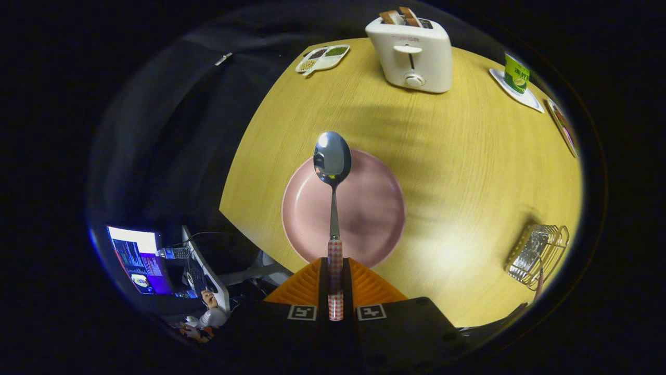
- What distance is the round pale wooden table @ column 457, row 172 from the camera at?
- 21 centimeters.
- Between point column 266, row 149 and the round pink plate @ column 374, row 208, what's the distance?
- Around 31 centimeters.
- Estimate how far from the lens the round pink plate @ column 374, row 208 is.
- Estimated at 25 centimeters.
- Figure out whether point column 316, row 104 or point column 403, row 278 is nearer the camera.
- The closer one is point column 403, row 278.
- Could you estimate how far point column 421, row 221 is from the camera?
- Estimated at 22 centimeters.
- what is distance of point column 265, row 77 to the camera
- About 65 centimeters.
- Relative to the camera, is point column 266, row 149 nearer than point column 237, row 121? Yes or no?
- yes
